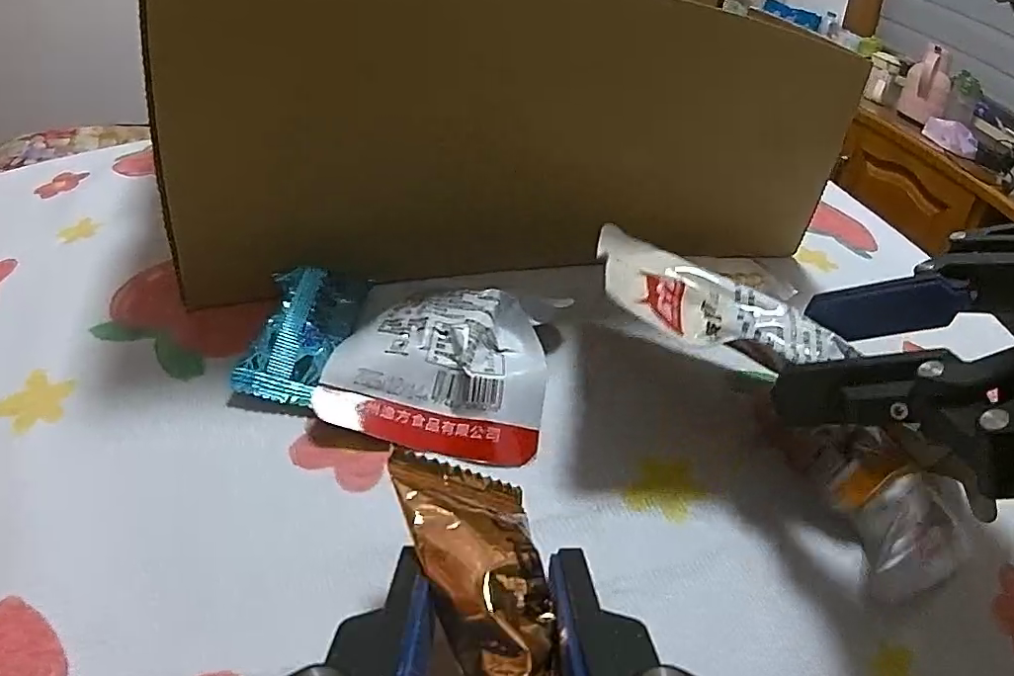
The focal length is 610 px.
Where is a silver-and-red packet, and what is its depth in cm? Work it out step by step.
Pixel: (446, 377)
Endpoints: (342, 342), (545, 390)
Size in pixels = √((545 − 342)² + (390 − 342)²) = 209 px
Actual size ≈ 6.3 cm
Distance = focal length × actual size ÷ size in pixels = 610 × 6.3 ÷ 209 = 18.4 cm
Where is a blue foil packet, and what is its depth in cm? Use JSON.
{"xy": [292, 346], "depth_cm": 18.0}
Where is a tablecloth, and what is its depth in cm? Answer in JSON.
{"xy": [7, 543], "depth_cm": 12.7}
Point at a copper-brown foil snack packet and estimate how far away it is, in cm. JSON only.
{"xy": [484, 592], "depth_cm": 10.5}
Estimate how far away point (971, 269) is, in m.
0.147
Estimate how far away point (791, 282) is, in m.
0.282
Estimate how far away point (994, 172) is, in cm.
104.1
